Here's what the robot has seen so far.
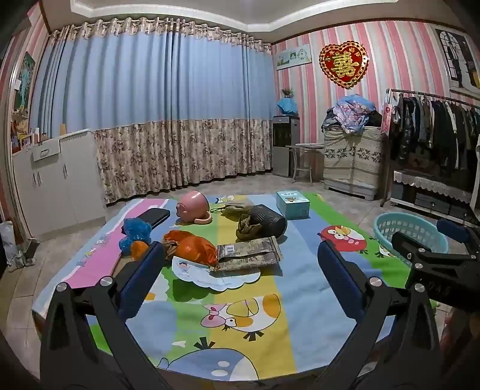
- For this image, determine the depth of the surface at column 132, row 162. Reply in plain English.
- The depth is 207.6 cm.
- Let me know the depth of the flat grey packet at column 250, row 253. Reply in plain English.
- I'd estimate 32.6 cm.
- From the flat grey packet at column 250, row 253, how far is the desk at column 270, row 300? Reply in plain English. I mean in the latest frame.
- Approximately 11.2 cm.
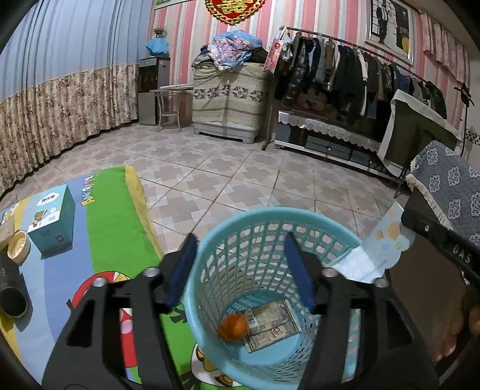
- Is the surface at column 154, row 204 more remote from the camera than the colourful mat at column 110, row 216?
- Yes
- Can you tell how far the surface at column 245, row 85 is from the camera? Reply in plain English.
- It's 164.6 cm away.
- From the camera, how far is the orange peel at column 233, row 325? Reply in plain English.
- About 27.7 cm.
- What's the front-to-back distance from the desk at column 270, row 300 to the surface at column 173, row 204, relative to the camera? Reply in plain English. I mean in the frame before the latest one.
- It's 39.8 cm farther away.
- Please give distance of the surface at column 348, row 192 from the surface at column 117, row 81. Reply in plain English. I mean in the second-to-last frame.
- My estimate is 326.2 cm.
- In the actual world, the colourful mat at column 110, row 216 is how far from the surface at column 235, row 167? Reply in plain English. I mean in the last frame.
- I get 128.6 cm.
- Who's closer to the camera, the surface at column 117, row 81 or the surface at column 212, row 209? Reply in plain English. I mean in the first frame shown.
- Closer: the surface at column 212, row 209
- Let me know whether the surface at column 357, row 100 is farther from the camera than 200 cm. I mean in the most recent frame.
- No
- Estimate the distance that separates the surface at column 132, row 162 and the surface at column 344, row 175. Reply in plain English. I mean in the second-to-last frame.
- About 269.9 cm.
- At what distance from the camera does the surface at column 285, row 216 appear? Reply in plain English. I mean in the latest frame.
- Somewhere near 27.5 cm.
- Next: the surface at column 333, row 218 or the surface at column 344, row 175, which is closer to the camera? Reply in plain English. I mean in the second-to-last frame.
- Going with the surface at column 333, row 218.
